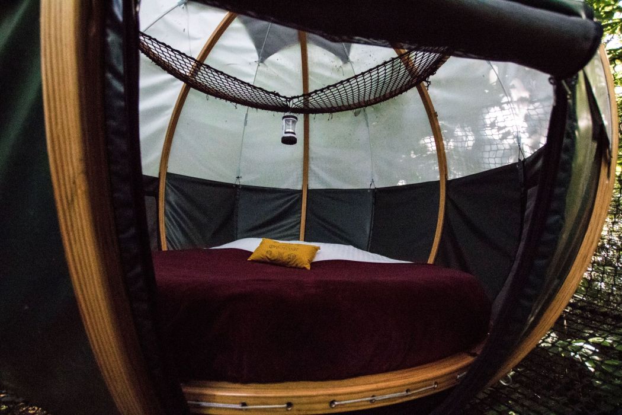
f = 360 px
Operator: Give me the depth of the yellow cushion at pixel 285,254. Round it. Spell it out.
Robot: Eight feet
